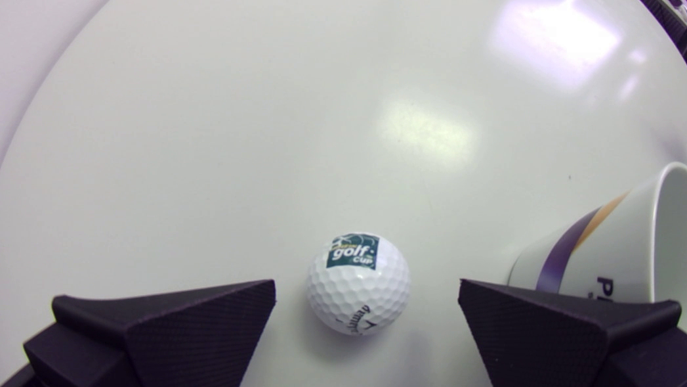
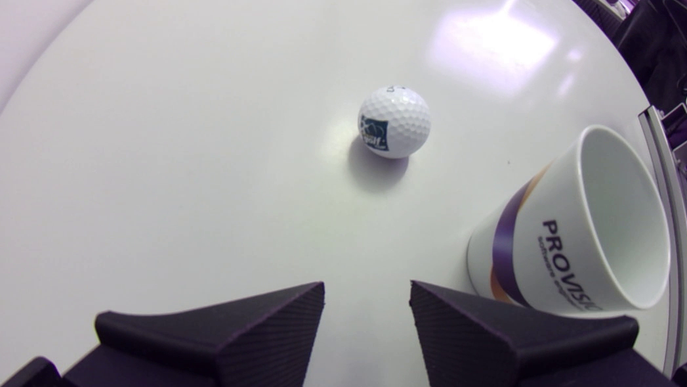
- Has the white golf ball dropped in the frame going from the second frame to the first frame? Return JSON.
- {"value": "yes"}
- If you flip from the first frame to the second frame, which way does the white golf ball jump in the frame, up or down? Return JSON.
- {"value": "up"}
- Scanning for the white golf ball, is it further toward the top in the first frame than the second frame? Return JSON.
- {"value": "no"}
